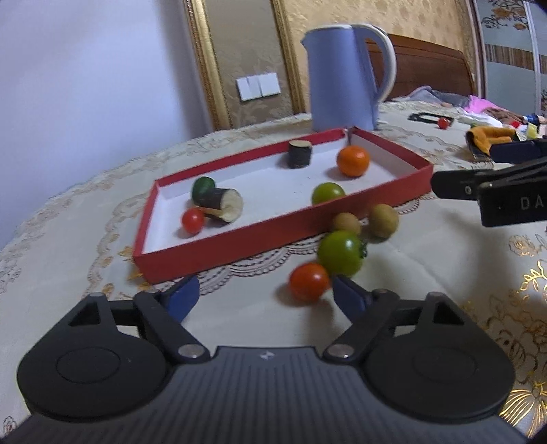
Work out whether the small red tomato located at (193, 220) or the green tomato located at (341, 253) is the more distant one. -> the small red tomato
10 mm wide hole, the small red tomato located at (193, 220) pass or not -> no
What distance separates the red tray located at (274, 236) from the camera? -> about 215 mm
